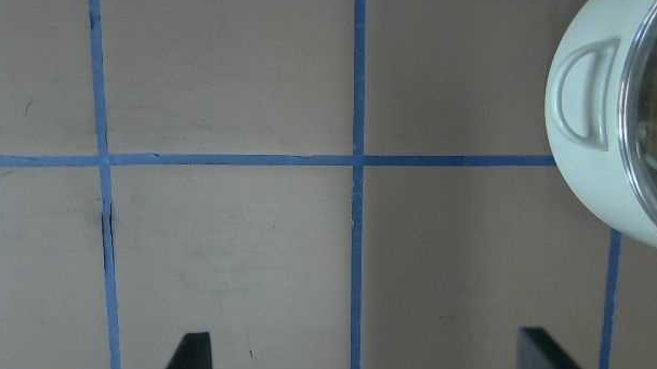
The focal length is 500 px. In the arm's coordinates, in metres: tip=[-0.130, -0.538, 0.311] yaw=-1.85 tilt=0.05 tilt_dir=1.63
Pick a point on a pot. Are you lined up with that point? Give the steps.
Pot: at (595, 133)
Going straight down, the gripper lands at: (350, 182)
Error right in the picture ~ 0.163 m
Error up in the picture ~ 0.053 m
Picture right, in the arm's axes = (cos(yaw), sin(yaw)) = (cos(-1.85), sin(-1.85)) = (-0.276, -0.961)
Picture up, in the arm's axes = (-sin(yaw), cos(yaw)) = (0.961, -0.276)
Move = error right * picture right + error up * picture up = 0.163 * (-0.276, -0.961) + 0.053 * (0.961, -0.276) = (0.006, -0.171) m
New position = tip + move = (-0.130, -0.538) + (0.006, -0.171) = (-0.124, -0.709) m
Length of the move = sqrt(0.006**2 + (-0.171)**2) = 0.171 m
Lined up (within 0.02 m)? 0.171 >= 0.02, so no
